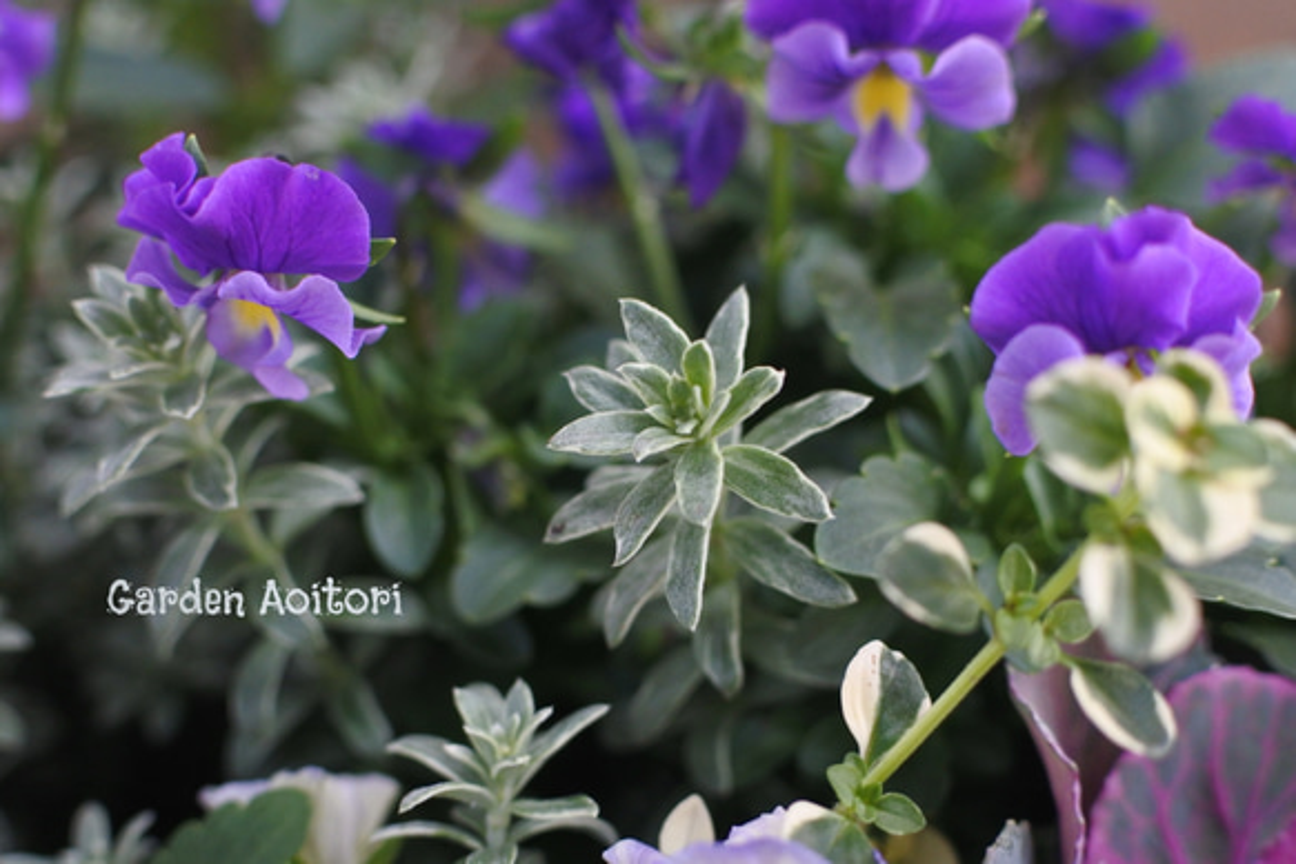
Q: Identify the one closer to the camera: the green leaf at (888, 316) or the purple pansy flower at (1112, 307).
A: Looks like the purple pansy flower.
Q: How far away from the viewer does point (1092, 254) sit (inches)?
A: 9.5 in from the camera.
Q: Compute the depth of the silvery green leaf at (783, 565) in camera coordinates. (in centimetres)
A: Its depth is about 27.5 cm.
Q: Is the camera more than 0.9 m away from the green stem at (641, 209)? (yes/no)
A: No
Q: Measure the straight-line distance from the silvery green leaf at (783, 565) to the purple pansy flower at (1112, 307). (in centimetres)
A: Around 6.1 cm, point to point.
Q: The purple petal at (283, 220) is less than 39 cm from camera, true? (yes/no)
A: Yes
